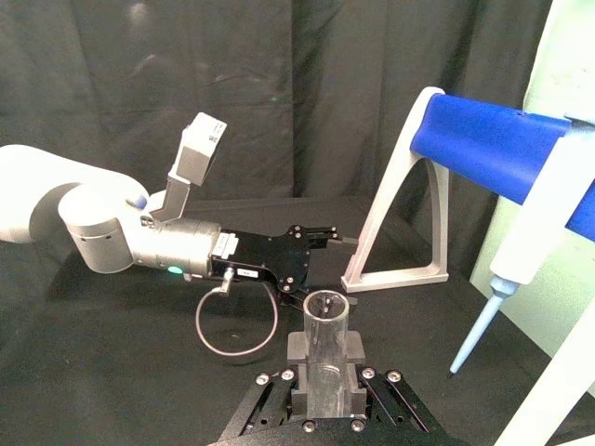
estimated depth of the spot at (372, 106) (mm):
791
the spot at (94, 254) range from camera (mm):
370
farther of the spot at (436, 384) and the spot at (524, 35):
spot at (524, 35)
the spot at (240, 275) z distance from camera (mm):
374
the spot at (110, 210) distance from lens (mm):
354
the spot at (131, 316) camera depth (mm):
458
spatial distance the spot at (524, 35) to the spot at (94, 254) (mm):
846
